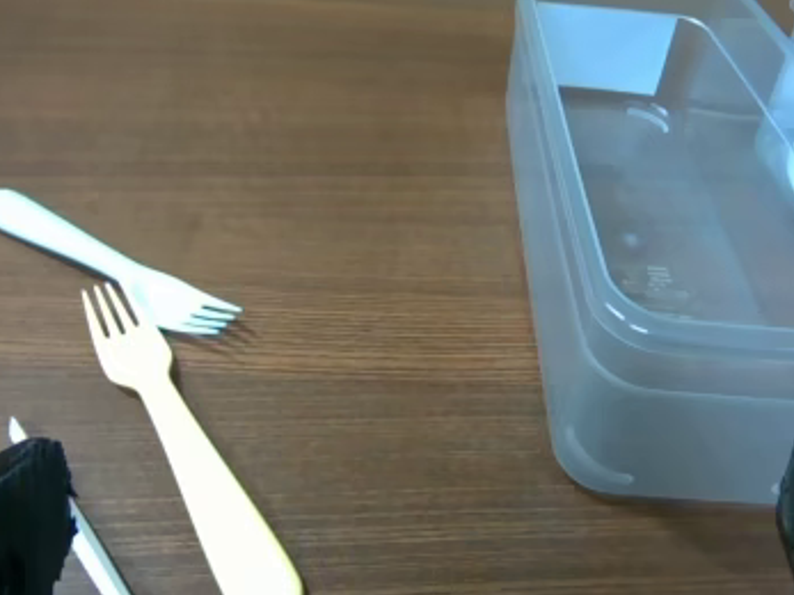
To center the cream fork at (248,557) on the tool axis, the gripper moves 5.8 cm to the left and 13.4 cm down.
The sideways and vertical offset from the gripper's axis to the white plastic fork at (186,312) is 10.4 cm to the left and 10.7 cm down.
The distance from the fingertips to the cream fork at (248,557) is 17.4 cm.
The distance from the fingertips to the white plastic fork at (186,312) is 24.7 cm.
